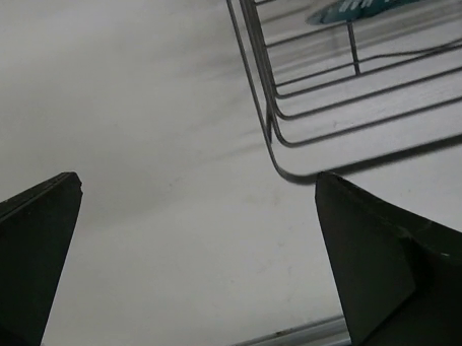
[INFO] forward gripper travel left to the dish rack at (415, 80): 157 mm
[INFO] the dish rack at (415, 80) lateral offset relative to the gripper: 174 mm to the right
